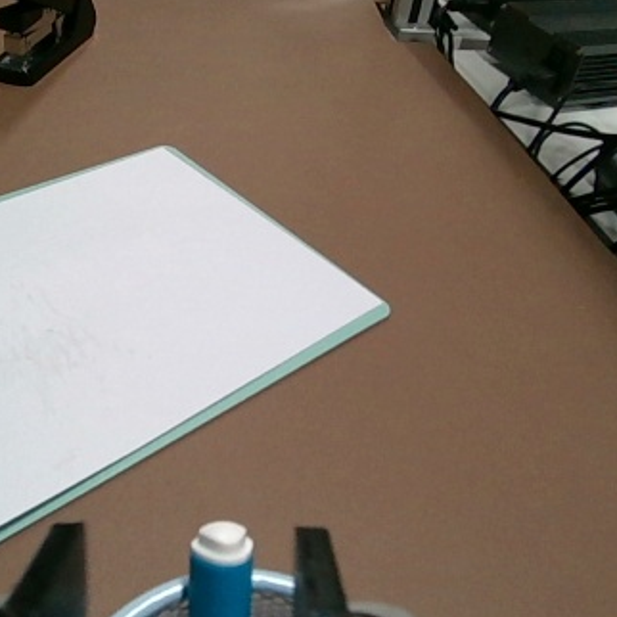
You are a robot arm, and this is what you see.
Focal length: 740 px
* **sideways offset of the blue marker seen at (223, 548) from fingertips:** 6 mm right
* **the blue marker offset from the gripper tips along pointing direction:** 9 mm
